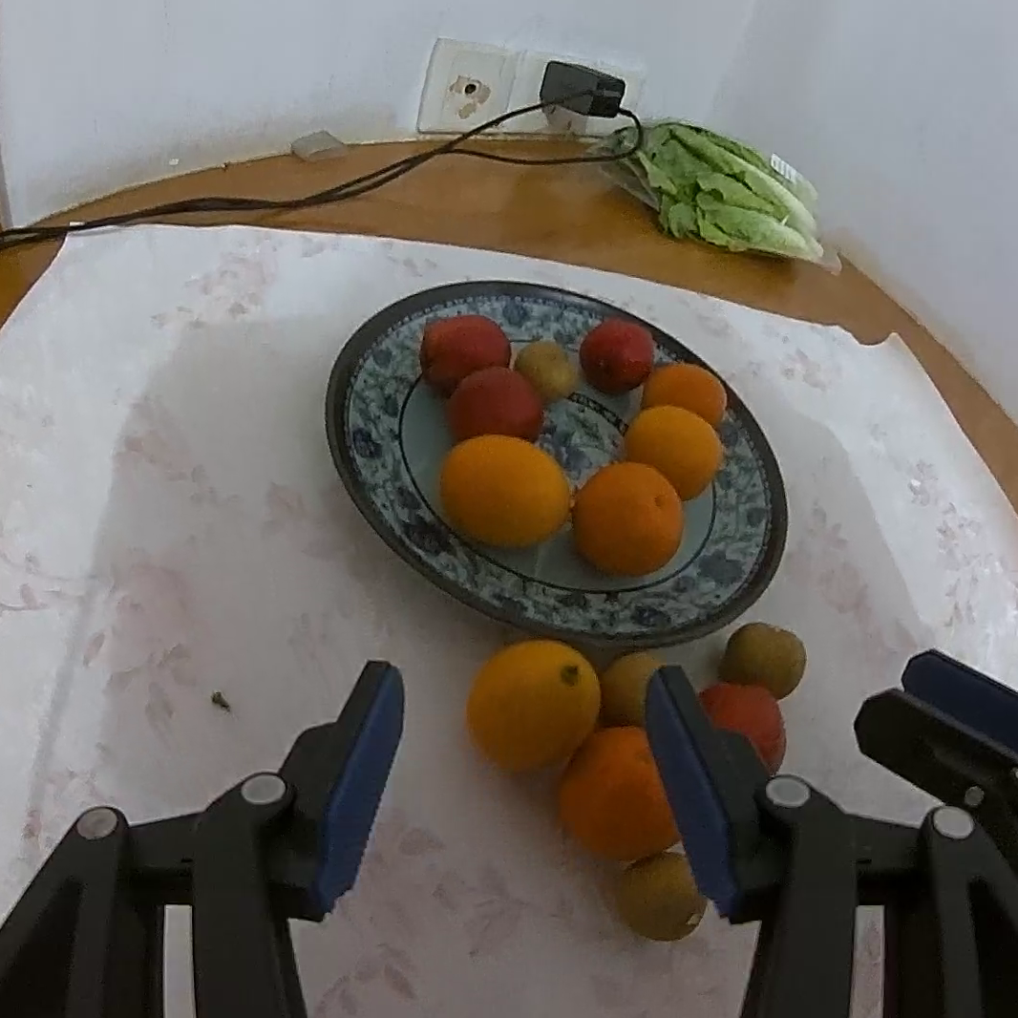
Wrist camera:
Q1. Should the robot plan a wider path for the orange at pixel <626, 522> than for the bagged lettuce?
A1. no

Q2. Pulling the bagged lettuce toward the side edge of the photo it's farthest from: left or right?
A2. left

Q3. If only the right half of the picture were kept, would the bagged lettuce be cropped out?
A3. no

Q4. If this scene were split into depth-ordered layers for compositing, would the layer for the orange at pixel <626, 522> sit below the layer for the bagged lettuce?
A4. no

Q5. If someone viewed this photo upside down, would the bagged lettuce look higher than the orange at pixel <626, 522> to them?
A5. no

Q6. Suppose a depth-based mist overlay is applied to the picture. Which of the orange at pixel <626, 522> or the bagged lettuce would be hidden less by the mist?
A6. the orange

